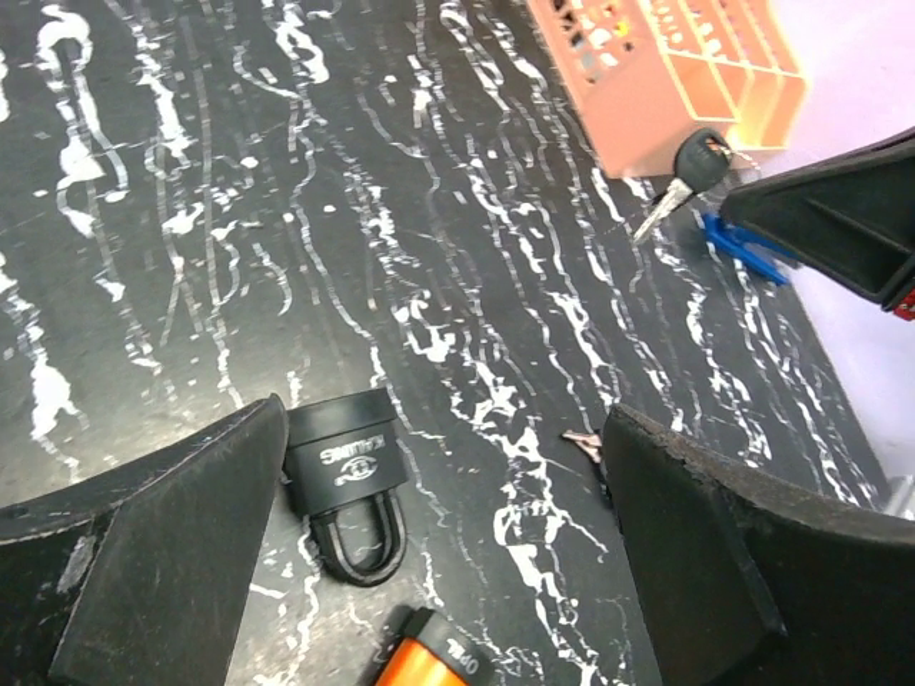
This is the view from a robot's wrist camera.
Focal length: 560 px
Q: Swiping on a touchscreen showing this image from the key at [704, 157] straight over to the black padlock at [345, 458], would the swipe go left or right?
A: left
Q: Sweeping a sheet leftward across the whole view, which ends up covered last: the black padlock at [345, 458] or the key at [704, 157]?
A: the black padlock
